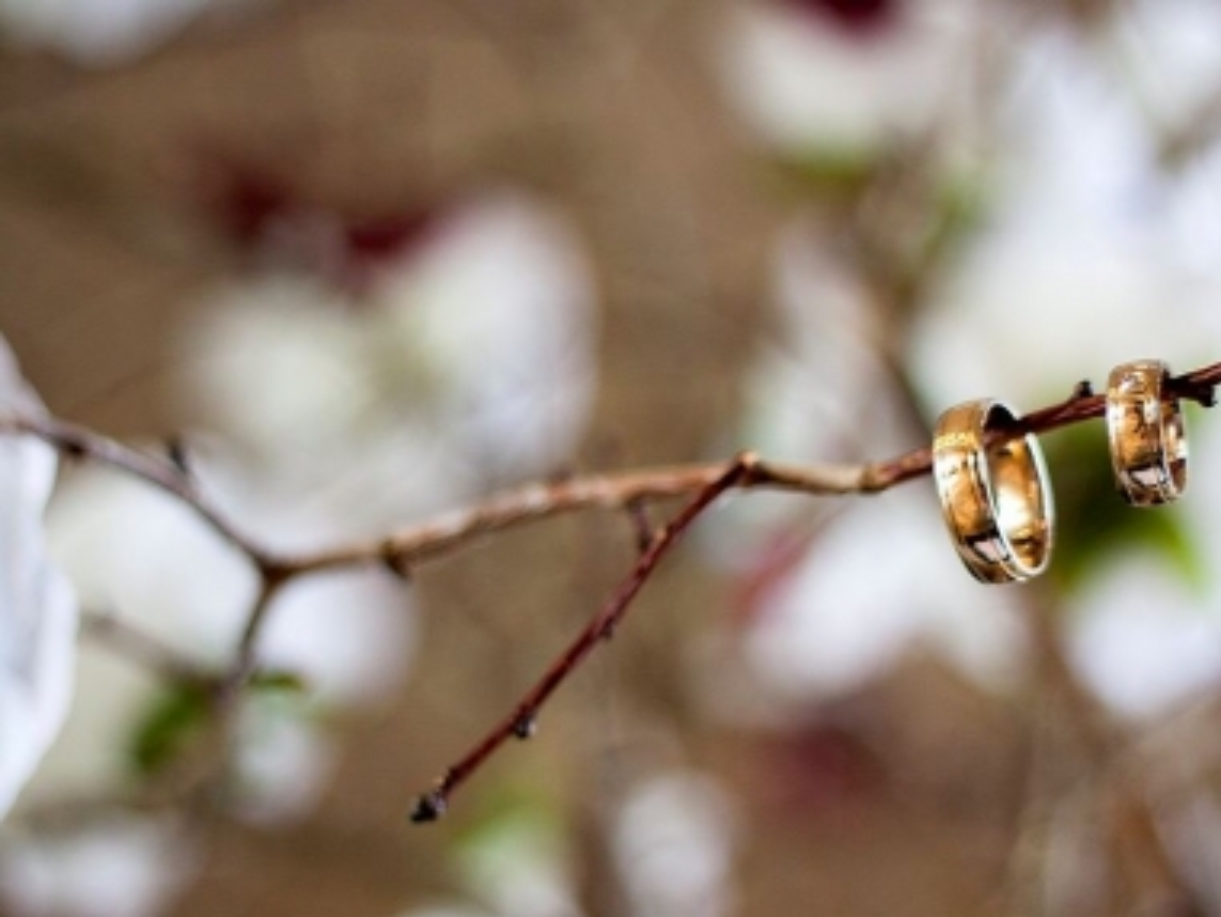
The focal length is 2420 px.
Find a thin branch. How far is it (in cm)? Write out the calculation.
Location: (581, 642)
Opposite edges: (421, 822), (748, 456)
Size in pixels = sqrt((748 - 421)**2 + (822 - 456)**2) = 491 px
Actual size ~ 5.6 cm
Distance = focal length * actual size / size in pixels = 2420 * 5.6 / 491 = 27.6 cm
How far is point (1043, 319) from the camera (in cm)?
40.5
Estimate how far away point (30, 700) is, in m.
0.285
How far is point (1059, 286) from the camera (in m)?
0.406
